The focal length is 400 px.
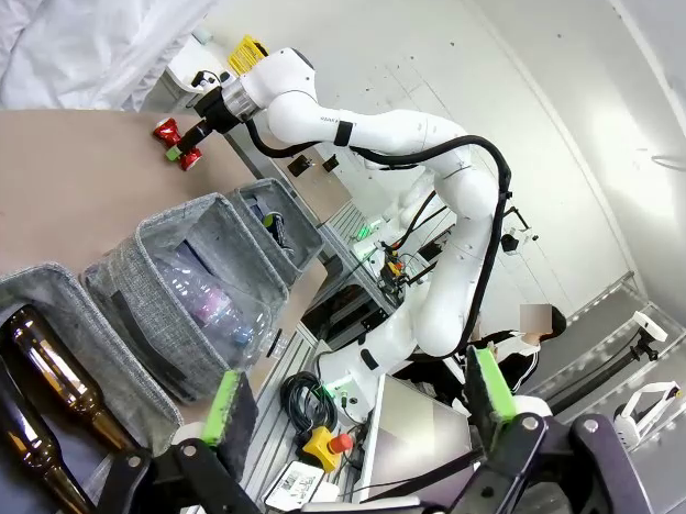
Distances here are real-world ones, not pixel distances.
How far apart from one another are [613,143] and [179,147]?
2.82 meters

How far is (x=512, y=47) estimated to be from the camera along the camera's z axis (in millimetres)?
2727

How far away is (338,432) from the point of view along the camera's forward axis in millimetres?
919

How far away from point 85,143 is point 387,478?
0.96 m

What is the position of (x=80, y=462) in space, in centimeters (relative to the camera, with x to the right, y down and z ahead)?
(-25.1, 19.6, 28.5)

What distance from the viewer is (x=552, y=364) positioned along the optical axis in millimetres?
2964

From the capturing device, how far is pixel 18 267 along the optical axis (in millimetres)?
345

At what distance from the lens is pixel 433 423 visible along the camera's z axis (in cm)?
116.6

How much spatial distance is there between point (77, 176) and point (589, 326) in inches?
144.35

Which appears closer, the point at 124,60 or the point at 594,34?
the point at 124,60

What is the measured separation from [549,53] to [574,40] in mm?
355

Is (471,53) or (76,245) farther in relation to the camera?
(471,53)

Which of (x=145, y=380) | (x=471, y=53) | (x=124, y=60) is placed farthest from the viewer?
(x=471, y=53)

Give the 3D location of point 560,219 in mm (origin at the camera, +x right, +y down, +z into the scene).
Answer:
(1832, -326, 3016)

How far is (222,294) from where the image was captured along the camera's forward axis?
57.1cm

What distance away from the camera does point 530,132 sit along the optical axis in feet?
9.40

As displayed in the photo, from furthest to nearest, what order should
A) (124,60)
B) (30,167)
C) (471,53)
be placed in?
(471,53)
(124,60)
(30,167)

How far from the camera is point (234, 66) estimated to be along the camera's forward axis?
6.839 ft

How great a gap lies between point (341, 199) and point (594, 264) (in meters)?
2.33

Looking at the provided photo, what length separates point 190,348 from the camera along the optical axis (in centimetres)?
41.6

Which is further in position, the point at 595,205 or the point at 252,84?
the point at 595,205

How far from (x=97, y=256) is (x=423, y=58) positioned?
301.9 centimetres

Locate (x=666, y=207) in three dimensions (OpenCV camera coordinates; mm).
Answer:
(2238, -357, 2090)
